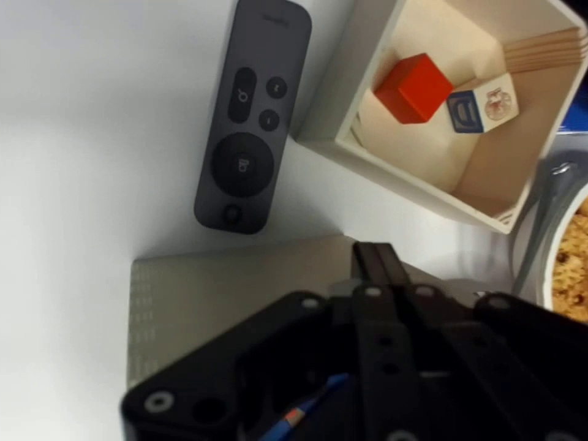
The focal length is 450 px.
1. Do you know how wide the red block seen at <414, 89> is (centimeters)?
Best guess: 3.8 centimeters.
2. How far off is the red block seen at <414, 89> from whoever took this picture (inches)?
That's 10.6 inches.
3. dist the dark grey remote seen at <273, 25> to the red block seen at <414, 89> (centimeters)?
Roughly 9.2 centimeters.
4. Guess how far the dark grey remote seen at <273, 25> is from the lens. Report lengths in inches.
Maybe 10.3 inches.
